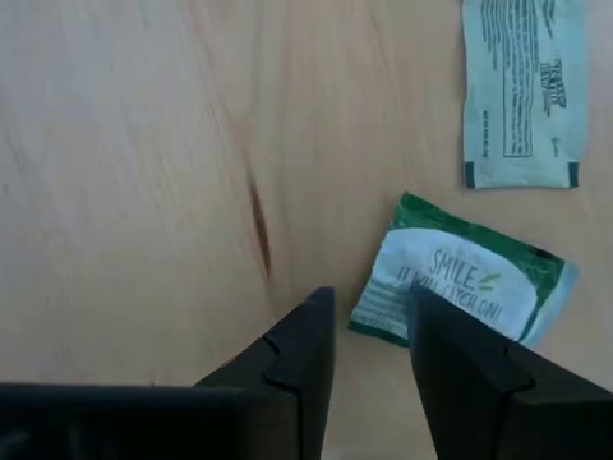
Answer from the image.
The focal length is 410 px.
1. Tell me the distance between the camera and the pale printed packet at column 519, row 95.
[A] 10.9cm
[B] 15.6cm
[A] 10.9cm
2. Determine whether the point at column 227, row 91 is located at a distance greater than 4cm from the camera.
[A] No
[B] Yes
[B] Yes
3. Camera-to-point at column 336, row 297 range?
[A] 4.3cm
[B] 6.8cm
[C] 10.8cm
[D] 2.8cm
[C] 10.8cm
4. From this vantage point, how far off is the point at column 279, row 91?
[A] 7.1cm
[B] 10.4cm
[B] 10.4cm
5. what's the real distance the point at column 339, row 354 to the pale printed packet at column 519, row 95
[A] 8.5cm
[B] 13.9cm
[A] 8.5cm
